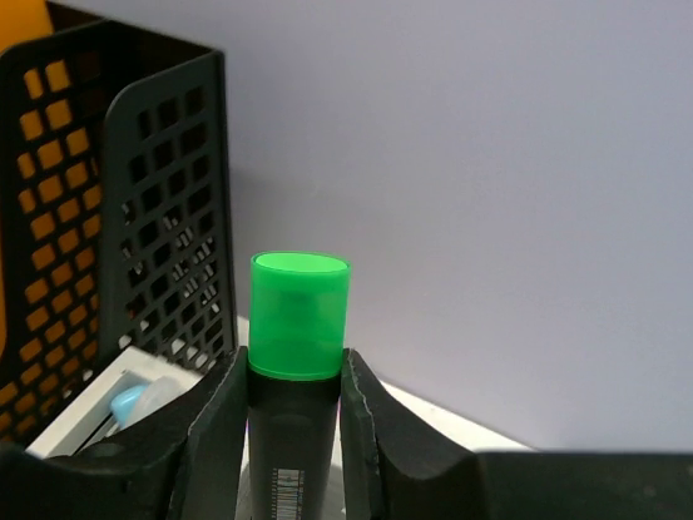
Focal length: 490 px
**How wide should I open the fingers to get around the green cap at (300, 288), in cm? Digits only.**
2.5

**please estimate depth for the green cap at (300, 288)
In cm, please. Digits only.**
11.8

